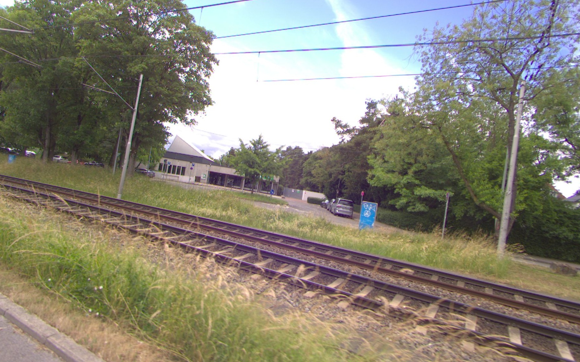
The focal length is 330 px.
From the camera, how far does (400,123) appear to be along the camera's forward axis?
16.3 meters

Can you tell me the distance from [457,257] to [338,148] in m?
27.0

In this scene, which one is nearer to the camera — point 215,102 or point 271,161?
point 215,102

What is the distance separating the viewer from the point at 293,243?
465 inches

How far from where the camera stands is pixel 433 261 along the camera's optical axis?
41.7 ft

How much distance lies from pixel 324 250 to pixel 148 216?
6917 mm

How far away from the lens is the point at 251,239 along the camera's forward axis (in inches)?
440

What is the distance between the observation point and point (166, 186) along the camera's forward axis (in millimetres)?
24052

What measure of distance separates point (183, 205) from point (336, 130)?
28.4 meters

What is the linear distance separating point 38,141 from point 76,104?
457 inches

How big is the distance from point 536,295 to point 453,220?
20.3 metres

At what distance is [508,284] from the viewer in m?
10.4

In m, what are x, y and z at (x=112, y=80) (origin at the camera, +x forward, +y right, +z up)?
(24.33, -13.28, 7.22)

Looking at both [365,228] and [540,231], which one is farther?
[540,231]

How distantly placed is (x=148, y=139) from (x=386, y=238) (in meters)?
19.5

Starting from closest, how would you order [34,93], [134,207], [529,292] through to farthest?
1. [529,292]
2. [134,207]
3. [34,93]

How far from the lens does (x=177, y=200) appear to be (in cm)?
2102

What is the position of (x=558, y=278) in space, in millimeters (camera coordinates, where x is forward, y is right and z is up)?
(12509, 9962, -3495)

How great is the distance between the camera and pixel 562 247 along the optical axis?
24905mm

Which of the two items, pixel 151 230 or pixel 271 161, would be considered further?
pixel 271 161

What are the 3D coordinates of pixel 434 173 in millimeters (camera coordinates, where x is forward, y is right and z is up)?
(31958, 13787, 715)

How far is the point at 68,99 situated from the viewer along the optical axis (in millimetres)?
31804

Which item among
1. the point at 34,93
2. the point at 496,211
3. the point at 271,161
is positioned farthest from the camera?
the point at 271,161
